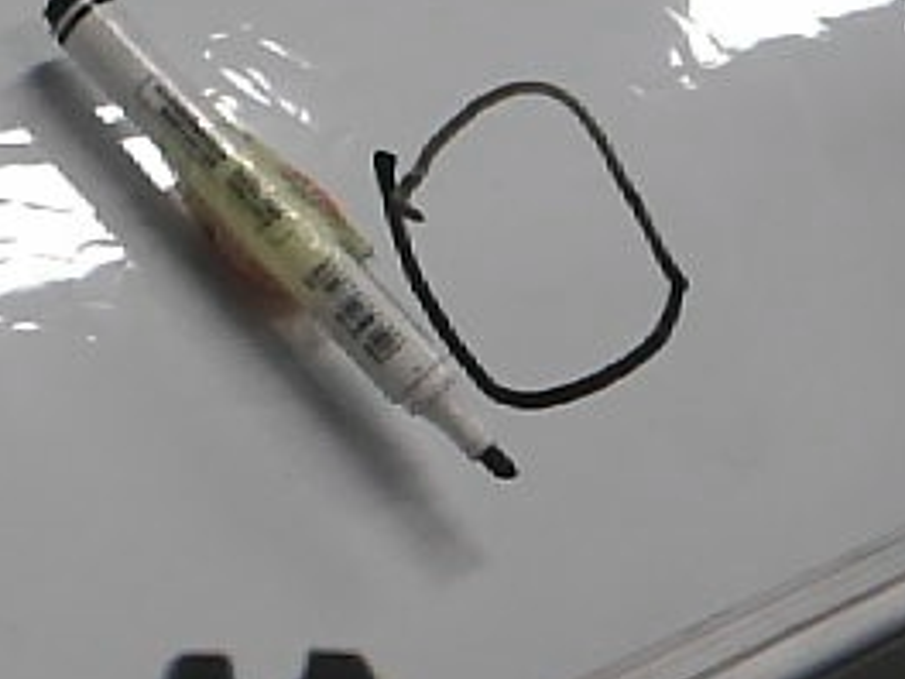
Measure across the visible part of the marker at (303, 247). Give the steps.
Actual size ≈ 12.2 cm
Endpoints: (51, 0), (482, 423)
Size in pixels = √((482 - 51)² + (423 - 0)²) = 604 px
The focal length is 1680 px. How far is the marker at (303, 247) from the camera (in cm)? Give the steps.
Distance from the camera = focal length × actual size / size in pixels = 1680 × 12.2 / 604 = 33.9 cm
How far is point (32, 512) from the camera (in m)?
0.317
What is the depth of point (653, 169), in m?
0.420
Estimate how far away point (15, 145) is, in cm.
35.0
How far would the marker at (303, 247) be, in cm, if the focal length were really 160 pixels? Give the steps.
Distance from the camera = focal length × actual size / size in pixels = 160 × 12.2 / 604 = 3.2 cm
